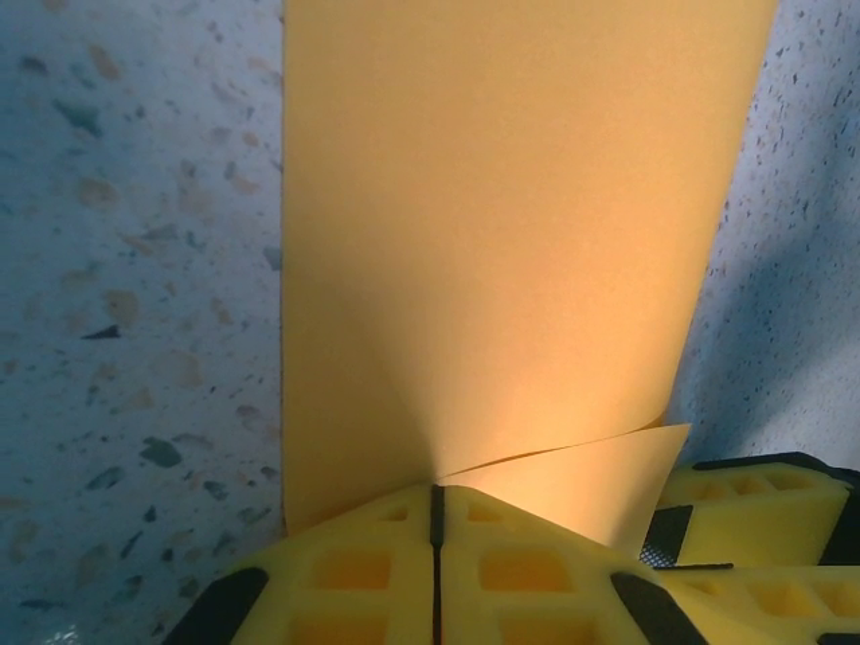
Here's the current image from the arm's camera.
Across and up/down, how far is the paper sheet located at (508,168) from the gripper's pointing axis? Right: 1.1 centimeters / up: 5.7 centimeters.
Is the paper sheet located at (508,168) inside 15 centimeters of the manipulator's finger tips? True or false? True.
